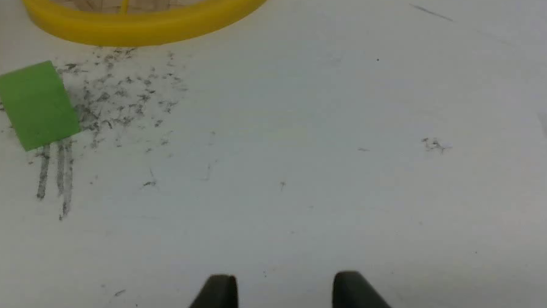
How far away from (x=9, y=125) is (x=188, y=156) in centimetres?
12.4

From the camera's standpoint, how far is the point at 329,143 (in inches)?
12.81

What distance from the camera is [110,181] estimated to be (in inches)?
12.17

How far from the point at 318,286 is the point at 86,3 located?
0.296 m

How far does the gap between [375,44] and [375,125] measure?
9.3cm

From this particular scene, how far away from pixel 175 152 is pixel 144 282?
0.091 metres

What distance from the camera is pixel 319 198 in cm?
29.3

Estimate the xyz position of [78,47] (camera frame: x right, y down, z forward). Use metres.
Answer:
(-0.148, -0.080, 0.419)

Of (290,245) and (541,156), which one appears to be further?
(541,156)

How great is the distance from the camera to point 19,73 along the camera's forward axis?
0.330m

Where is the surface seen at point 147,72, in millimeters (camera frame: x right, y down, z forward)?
(-89, -58, 392)

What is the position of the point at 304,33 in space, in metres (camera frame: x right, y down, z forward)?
(0.023, -0.091, 0.420)

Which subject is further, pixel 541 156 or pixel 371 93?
pixel 371 93

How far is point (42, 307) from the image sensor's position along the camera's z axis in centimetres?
24.9

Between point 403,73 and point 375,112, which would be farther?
point 403,73

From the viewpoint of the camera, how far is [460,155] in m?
0.313

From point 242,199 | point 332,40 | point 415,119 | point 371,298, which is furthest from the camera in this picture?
point 332,40

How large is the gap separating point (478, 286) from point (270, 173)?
0.398ft

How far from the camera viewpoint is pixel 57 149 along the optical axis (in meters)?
0.331

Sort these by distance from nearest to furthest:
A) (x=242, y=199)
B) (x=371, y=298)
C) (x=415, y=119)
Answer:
(x=371, y=298)
(x=242, y=199)
(x=415, y=119)

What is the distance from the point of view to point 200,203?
29.3 centimetres

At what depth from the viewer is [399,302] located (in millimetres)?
244

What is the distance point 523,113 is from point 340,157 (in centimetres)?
11.8
